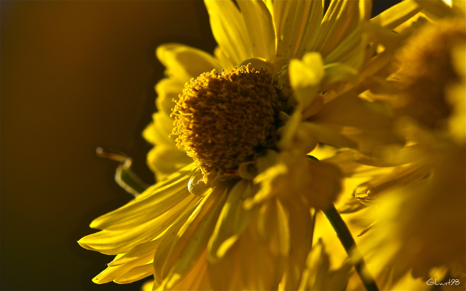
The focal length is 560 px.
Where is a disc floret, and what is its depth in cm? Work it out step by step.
Location: (227, 117)
Opposite edges: (180, 147), (274, 86)
Size in pixels = √((274 − 180)² + (147 − 86)²) = 112 px
Real size ≈ 1.8 cm
Distance = focal length × real size / size in pixels = 560 × 1.8 / 112 = 9.0 cm
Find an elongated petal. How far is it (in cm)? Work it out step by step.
Location: (132, 233)
Opposite edges: (84, 247), (196, 198)
Size in pixels = √((196 − 84)² + (247 − 198)²) = 122 px
Real size ≈ 2.0 cm
Distance = focal length × real size / size in pixels = 560 × 2.0 / 122 = 9.2 cm
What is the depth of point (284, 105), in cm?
8.7
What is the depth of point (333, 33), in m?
0.09
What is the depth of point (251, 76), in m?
0.09
